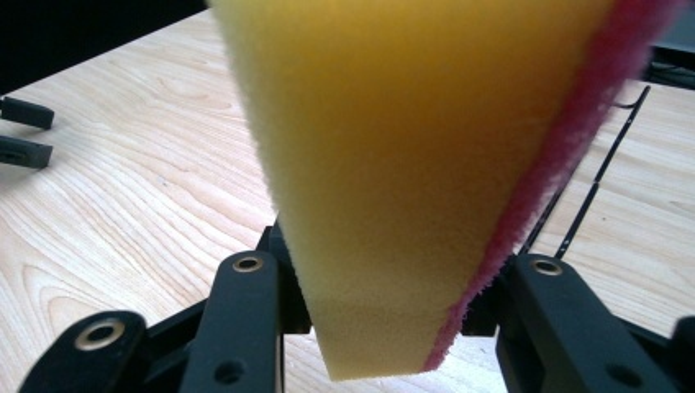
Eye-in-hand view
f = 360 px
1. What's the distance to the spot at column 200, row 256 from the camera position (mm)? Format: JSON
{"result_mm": 245}
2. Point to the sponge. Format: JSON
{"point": [394, 179]}
